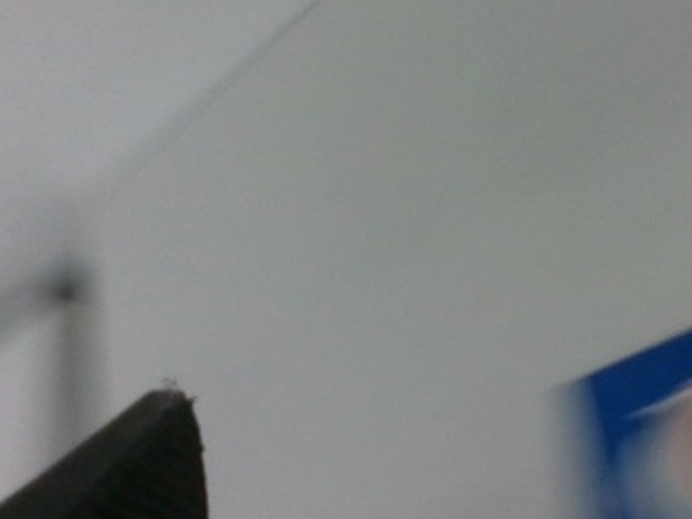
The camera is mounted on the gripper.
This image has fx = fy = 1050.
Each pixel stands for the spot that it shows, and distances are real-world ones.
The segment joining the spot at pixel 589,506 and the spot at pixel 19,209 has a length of 51.9 cm.
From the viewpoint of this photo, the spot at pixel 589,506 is 42.3 cm away.
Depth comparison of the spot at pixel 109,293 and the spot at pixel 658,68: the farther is the spot at pixel 109,293.
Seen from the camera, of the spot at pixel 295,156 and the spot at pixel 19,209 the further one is the spot at pixel 19,209.
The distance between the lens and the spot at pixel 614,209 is 44.3 cm.
